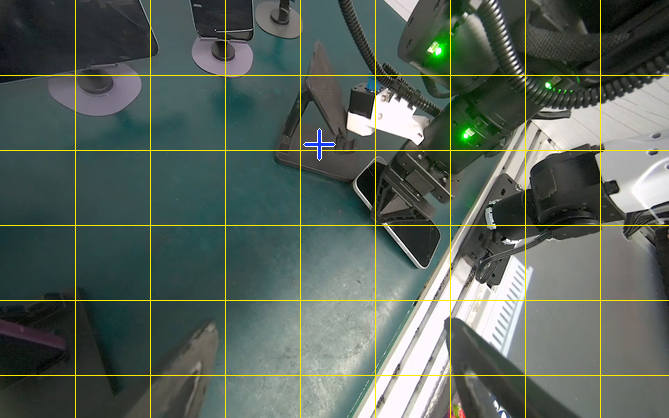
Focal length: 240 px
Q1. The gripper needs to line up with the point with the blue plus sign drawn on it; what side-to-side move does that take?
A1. left by 13 mm

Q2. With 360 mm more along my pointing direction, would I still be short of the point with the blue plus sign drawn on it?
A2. no

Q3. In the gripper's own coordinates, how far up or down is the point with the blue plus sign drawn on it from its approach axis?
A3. up by 2 mm

